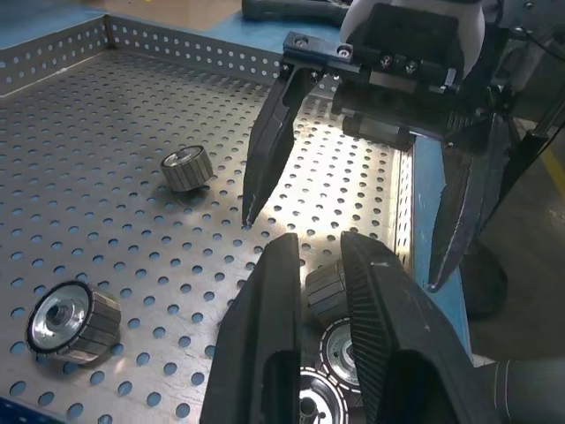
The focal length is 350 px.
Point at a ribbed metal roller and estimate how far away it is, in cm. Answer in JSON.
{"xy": [73, 324], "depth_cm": 15.4}
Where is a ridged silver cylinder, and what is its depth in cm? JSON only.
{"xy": [187, 168], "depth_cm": 24.2}
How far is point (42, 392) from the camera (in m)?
0.156
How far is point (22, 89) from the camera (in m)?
0.356
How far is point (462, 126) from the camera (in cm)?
14.0
